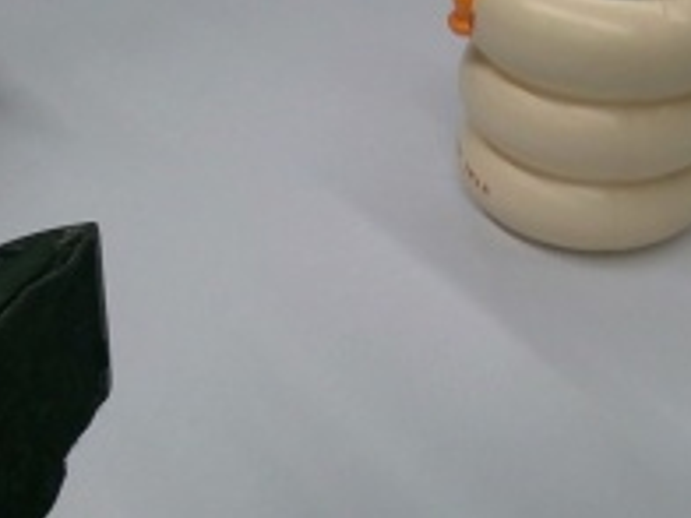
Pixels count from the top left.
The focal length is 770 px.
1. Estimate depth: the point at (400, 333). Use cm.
Its depth is about 26.2 cm.
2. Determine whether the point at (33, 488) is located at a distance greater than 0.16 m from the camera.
No
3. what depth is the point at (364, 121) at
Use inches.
14.1 in, roughly.
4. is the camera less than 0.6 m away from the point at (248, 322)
Yes
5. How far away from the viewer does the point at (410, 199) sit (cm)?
Roughly 31.3 cm.
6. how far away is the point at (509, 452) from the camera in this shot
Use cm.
Depth: 22.5 cm.
